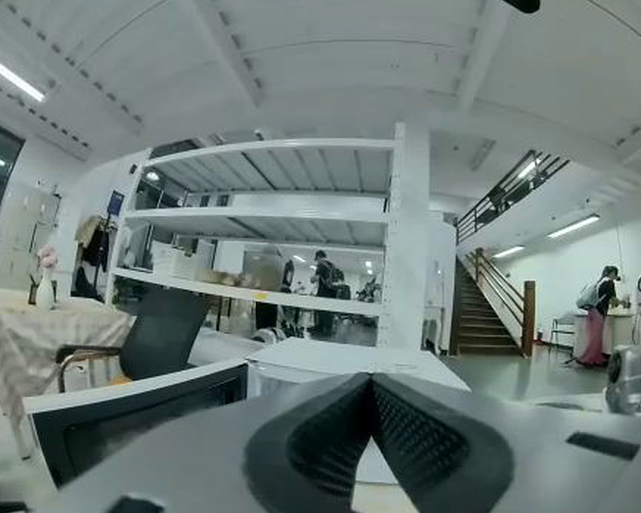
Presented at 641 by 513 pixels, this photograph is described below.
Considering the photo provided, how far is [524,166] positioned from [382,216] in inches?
174.73

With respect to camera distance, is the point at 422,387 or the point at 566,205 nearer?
the point at 422,387

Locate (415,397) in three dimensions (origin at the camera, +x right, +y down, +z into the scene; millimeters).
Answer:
(35, 56, 73)

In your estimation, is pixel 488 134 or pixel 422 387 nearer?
pixel 422 387

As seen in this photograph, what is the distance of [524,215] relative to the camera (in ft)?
10.044

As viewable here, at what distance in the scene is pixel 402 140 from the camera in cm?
102.1

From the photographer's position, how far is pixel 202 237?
1966 mm

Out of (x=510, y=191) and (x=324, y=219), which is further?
(x=510, y=191)

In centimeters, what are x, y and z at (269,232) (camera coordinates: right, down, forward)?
(-35.7, -16.5, 157.8)

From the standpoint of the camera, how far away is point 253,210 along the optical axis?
1.144m

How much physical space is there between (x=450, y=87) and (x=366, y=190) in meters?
1.220

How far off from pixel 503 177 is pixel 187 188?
5.607 m

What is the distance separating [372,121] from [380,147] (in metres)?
0.869

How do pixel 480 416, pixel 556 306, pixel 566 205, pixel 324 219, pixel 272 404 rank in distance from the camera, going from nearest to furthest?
1. pixel 480 416
2. pixel 272 404
3. pixel 324 219
4. pixel 566 205
5. pixel 556 306

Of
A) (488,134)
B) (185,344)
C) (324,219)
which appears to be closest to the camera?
(185,344)

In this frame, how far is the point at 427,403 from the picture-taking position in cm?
6.7

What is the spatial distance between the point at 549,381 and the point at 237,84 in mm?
4155

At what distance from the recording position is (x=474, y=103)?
4.702 feet

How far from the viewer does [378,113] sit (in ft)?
5.469

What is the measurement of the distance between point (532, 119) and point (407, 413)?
2603mm

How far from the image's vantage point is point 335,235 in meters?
1.440

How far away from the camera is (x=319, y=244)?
1.655m

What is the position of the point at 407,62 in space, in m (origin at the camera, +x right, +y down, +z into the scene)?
(0.607, -1.561, 1.354)
